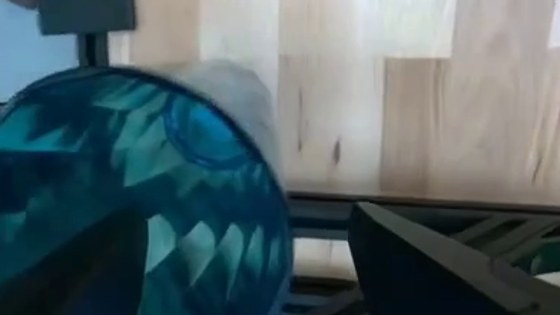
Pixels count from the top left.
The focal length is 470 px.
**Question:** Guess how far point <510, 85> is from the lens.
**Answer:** 10.1 in.

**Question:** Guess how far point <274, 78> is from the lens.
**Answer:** 10.3 in.

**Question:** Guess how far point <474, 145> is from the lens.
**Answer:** 10.5 in.

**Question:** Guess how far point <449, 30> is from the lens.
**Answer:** 9.8 in.

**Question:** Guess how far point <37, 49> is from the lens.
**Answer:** 32.1 in.

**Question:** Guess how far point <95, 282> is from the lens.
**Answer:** 2.6 in.

